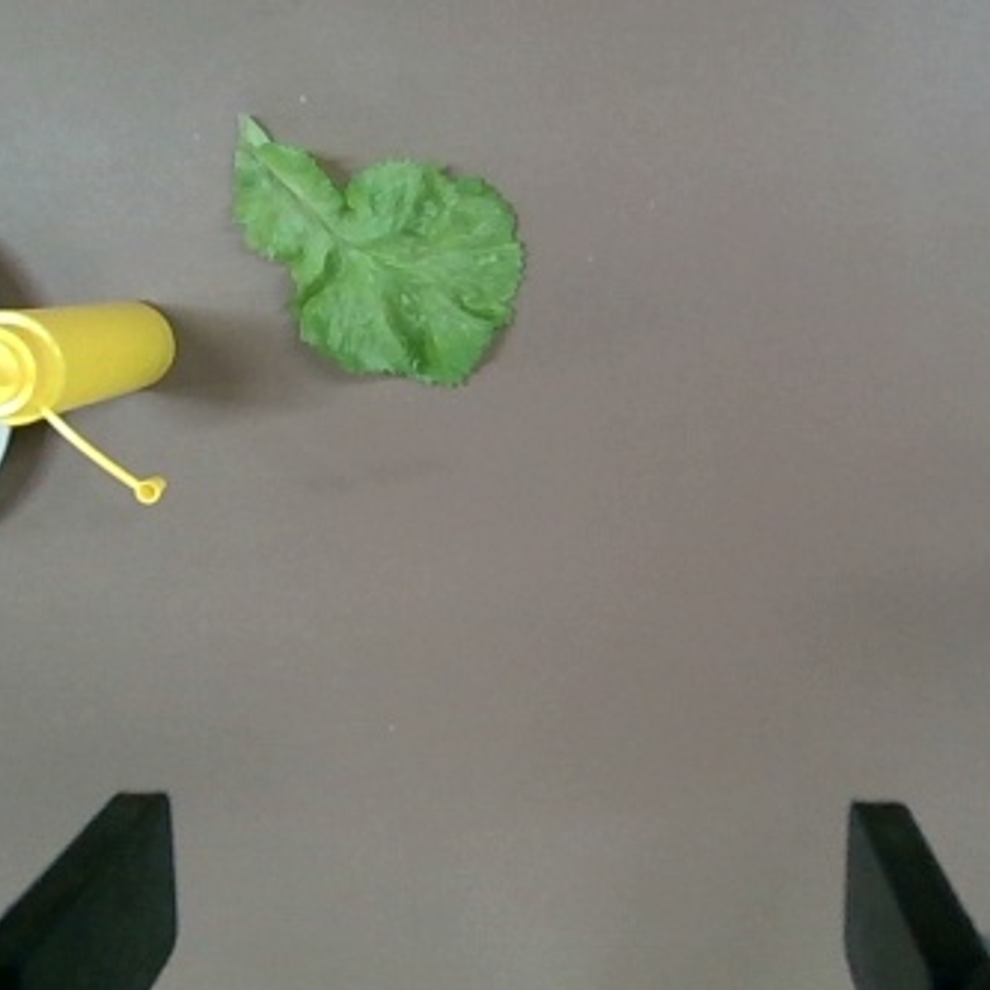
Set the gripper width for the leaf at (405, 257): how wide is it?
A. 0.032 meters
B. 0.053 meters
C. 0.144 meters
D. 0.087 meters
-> C
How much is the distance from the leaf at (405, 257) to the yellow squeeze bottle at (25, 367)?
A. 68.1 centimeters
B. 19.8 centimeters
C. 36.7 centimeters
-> B
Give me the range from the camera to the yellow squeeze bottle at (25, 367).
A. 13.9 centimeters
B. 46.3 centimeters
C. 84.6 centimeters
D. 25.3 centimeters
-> B
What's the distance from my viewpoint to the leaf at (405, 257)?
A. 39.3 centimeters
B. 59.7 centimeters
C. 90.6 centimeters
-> B
